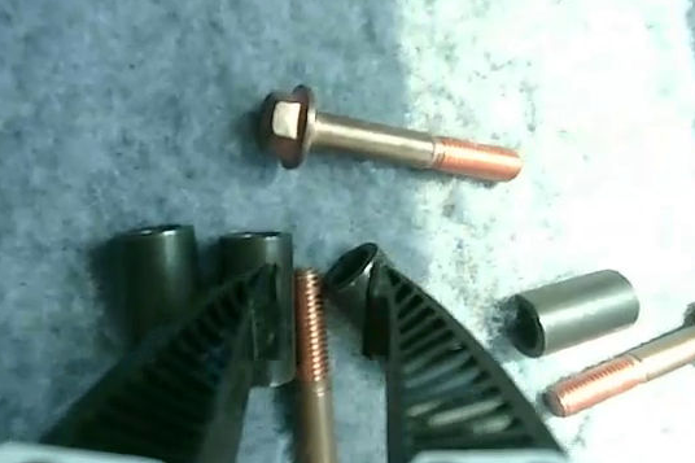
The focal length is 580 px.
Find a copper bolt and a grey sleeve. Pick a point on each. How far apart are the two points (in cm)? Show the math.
Copper bolt: pixel (307, 375), depth ≈ 14.2 cm
Grey sleeve: pixel (573, 310), depth ≈ 15.8 cm
Difference in the image plane ≈ 7.2 cm
Depth difference = 15.8 - 14.2 = 1.6 cm
Total distance = sqrt(difference in the image plane^2 + depth difference^2) = sqrt(7.2^2 + 1.6^2) = 7.4 cm
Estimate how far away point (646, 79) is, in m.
0.185
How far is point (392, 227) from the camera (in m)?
0.157
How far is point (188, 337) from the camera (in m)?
0.101
